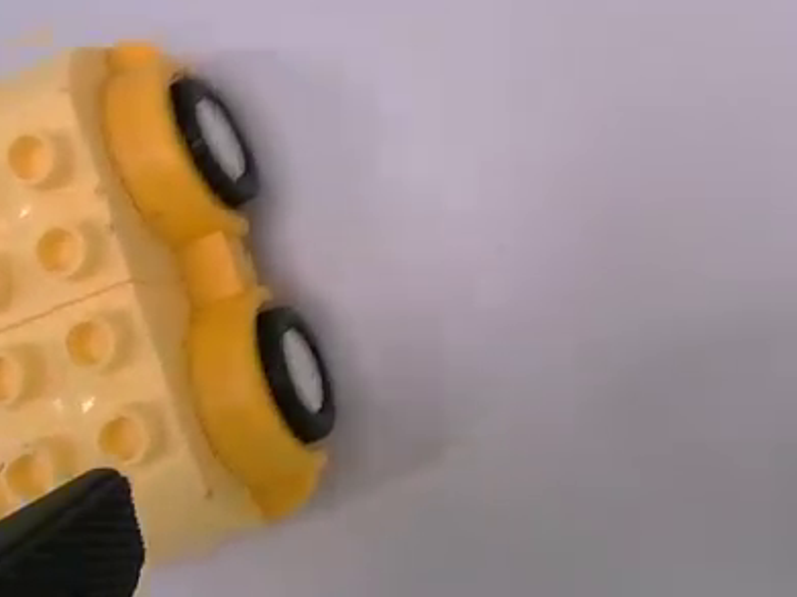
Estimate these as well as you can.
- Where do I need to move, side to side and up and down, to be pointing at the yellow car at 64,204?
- 7.5 cm to the left, 1.8 cm up
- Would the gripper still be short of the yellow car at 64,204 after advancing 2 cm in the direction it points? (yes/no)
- yes
